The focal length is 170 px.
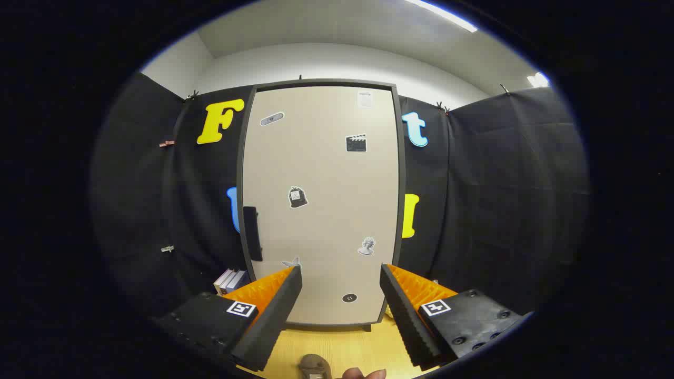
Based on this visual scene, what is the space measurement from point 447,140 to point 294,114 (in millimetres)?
1003

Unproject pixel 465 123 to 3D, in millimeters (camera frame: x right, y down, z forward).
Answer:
(762, -516, 768)

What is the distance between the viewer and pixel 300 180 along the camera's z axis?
355mm

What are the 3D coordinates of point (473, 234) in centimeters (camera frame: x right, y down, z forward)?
(72.7, 24.2, 72.9)

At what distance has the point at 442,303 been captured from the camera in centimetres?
7.1

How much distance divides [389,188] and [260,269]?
0.387 metres

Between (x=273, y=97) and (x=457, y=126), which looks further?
(x=457, y=126)

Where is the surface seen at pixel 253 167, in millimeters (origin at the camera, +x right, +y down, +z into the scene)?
(-198, -75, 346)

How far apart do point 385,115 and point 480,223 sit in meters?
0.822

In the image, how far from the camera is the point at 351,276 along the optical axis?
1.257 feet

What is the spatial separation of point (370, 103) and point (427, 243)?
97.5 cm

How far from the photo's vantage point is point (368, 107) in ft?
1.142

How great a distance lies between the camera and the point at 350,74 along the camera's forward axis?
870 millimetres

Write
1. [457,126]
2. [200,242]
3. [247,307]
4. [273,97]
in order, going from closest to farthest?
[247,307] → [273,97] → [200,242] → [457,126]

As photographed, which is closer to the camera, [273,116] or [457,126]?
[273,116]

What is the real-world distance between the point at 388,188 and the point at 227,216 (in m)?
0.763

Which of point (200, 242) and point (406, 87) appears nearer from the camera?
point (200, 242)

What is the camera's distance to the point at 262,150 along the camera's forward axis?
1.131 ft

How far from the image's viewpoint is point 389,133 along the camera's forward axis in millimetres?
355

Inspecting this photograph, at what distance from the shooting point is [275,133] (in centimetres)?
34.3

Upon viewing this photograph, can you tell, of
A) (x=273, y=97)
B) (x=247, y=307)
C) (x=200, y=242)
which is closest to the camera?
(x=247, y=307)

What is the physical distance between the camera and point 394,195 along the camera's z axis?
36.8 centimetres

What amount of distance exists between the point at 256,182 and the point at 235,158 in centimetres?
50.2
